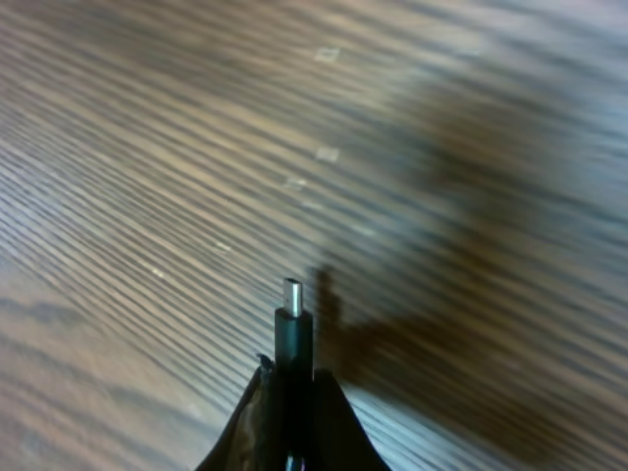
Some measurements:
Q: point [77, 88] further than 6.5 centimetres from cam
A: yes
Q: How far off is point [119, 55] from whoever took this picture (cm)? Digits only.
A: 12.0
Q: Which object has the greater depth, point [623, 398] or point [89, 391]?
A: point [89, 391]
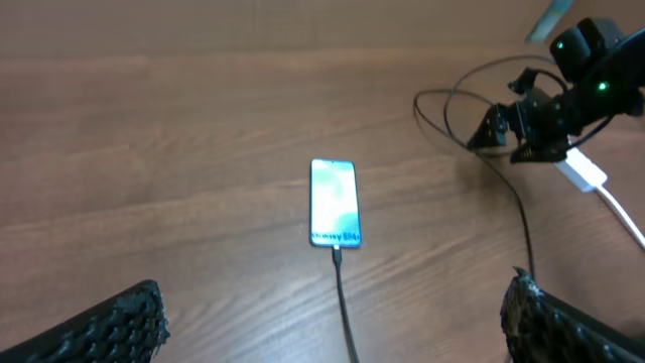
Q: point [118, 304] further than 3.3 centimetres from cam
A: yes
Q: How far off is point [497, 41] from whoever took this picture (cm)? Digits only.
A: 94.5
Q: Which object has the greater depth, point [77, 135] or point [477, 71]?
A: point [477, 71]
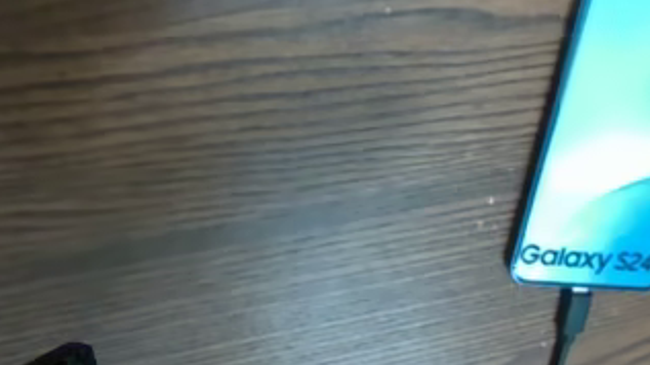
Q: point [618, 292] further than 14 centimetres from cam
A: yes
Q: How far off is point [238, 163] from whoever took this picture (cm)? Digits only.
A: 24.3
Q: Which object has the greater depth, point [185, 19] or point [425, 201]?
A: point [425, 201]
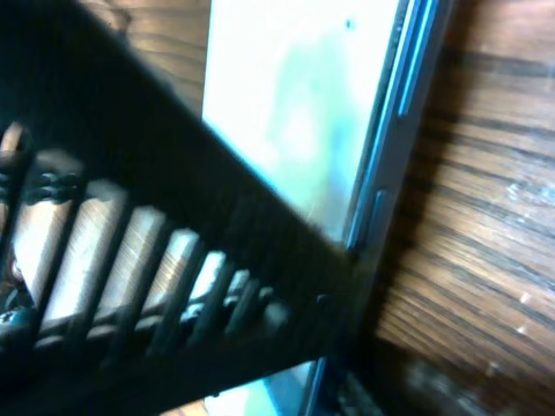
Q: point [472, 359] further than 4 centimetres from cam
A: yes
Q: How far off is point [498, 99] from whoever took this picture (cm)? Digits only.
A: 6.7
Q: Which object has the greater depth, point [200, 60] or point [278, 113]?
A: point [200, 60]
